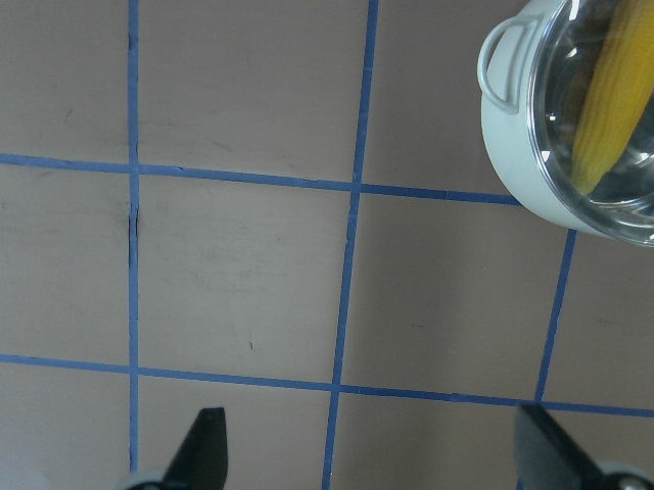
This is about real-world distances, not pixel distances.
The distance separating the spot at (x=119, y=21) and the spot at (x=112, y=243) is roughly 9.2 inches.
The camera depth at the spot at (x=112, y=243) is 20.9 inches.
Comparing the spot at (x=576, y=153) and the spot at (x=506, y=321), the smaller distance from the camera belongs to the spot at (x=576, y=153).
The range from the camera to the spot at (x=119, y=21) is 18.9 inches.
